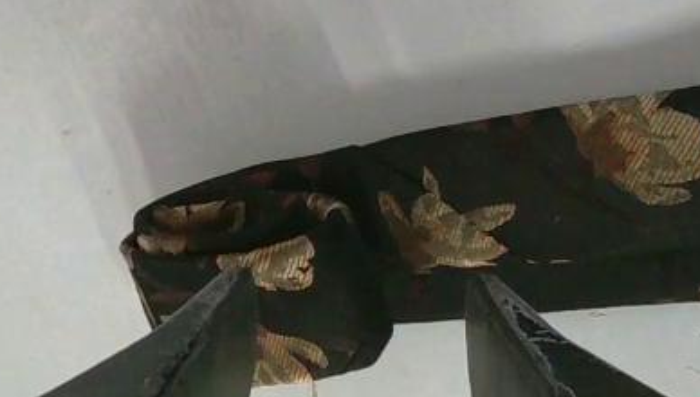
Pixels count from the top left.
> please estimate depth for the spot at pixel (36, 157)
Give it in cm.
Approximately 21.3 centimeters.
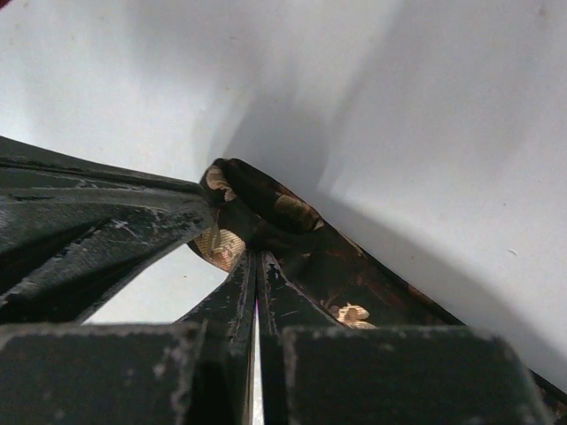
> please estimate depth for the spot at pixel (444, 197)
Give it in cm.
Approximately 13.9 centimeters.
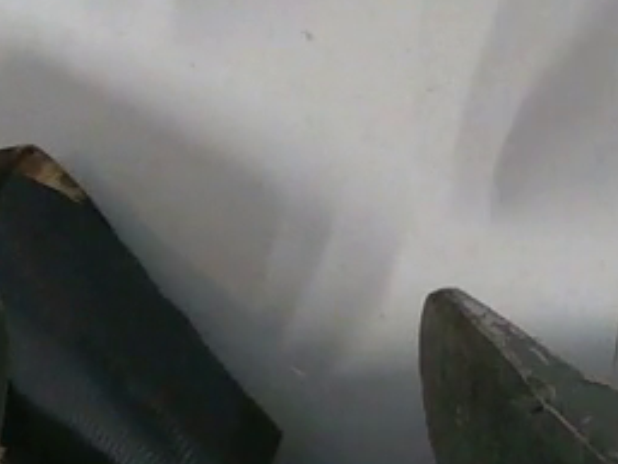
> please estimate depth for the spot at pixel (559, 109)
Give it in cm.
Approximately 15.3 centimeters.
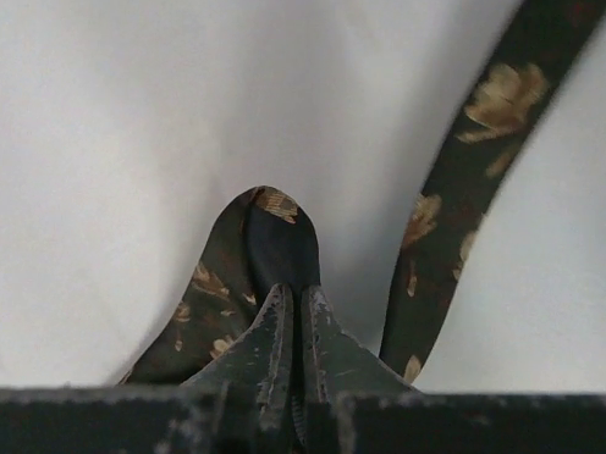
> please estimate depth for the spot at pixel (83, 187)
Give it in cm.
Approximately 28.9 centimeters.
